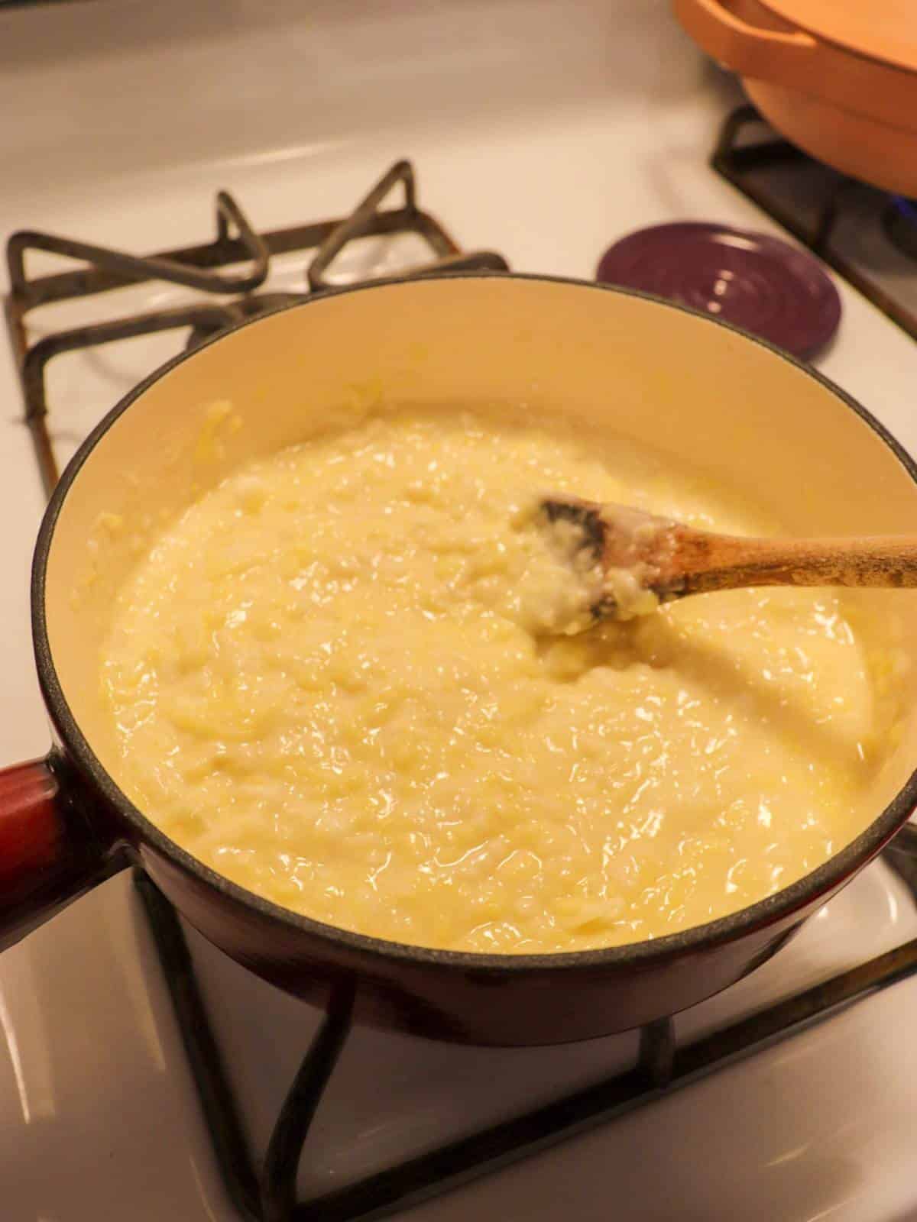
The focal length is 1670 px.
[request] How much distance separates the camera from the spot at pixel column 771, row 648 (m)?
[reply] 0.506 metres.
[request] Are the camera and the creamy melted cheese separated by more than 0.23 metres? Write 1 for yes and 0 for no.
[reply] 1
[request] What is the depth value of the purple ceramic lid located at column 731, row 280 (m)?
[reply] 0.635 metres.
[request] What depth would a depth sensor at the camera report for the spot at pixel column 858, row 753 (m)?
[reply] 0.479 metres.
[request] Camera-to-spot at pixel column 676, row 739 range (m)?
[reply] 0.479 metres.
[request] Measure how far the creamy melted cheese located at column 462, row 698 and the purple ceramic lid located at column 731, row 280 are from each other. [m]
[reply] 0.242 metres.
